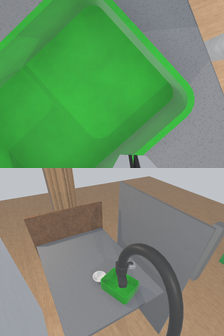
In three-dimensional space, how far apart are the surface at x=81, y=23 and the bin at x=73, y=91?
Approx. 76 mm.
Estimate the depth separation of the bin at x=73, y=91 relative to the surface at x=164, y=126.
Approx. 69 mm.
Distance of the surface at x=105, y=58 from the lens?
Approx. 255 mm.
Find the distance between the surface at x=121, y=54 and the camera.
Approx. 254 mm.
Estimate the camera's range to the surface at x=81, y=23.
Approx. 256 mm.
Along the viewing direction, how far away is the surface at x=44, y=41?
Approx. 248 mm.
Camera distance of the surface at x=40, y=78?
Approx. 263 mm.
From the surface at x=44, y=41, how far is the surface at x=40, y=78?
Approx. 43 mm.
